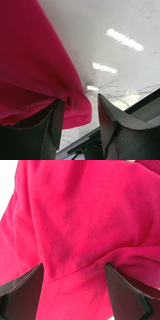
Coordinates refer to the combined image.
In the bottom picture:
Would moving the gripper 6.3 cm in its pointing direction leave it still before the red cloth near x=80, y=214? No
